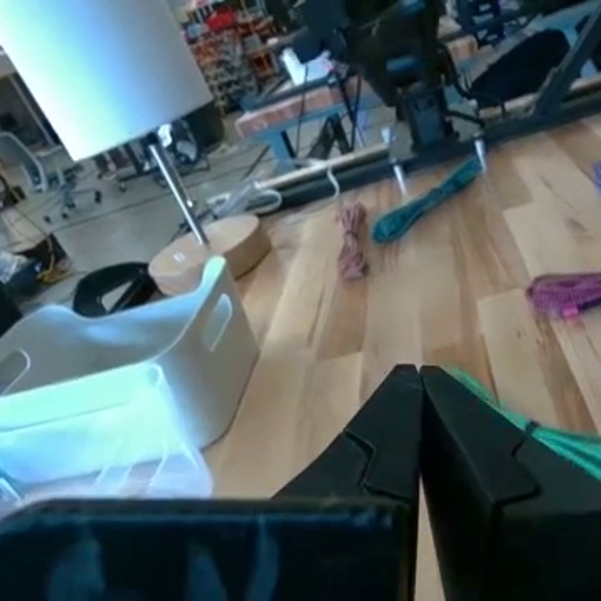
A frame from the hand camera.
Is the white bin at (84,389) at a distance of less than 38 cm from the tips of the gripper fingers?
a) No b) Yes
b)

